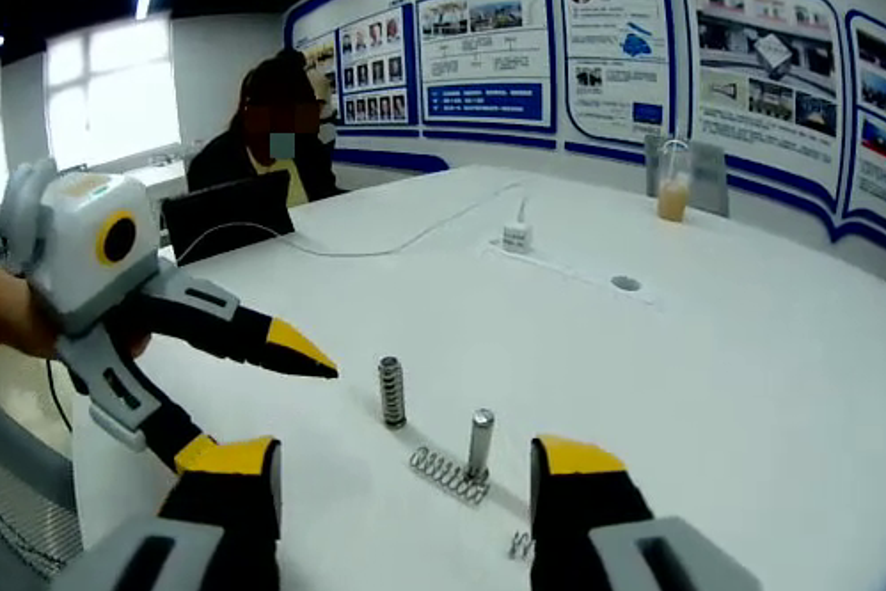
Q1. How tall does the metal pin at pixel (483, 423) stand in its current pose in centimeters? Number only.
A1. 5.7

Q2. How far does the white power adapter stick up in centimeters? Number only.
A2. 4.2

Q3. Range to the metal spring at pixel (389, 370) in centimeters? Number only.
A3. 22.7

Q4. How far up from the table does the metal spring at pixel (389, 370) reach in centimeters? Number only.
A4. 5.6

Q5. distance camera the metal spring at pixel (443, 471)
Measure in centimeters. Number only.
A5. 21.2

